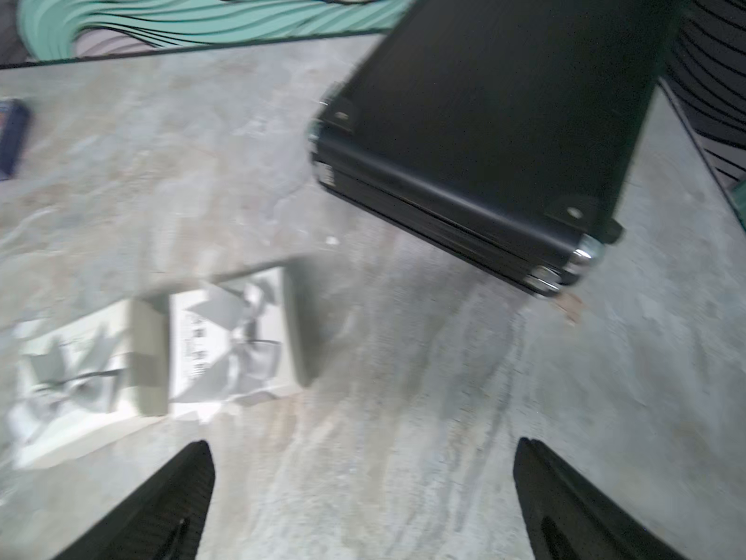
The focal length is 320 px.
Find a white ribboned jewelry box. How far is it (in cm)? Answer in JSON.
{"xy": [93, 369], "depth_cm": 18.7}
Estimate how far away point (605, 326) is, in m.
0.23
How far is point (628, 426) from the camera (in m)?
0.20
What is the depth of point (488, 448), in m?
0.20
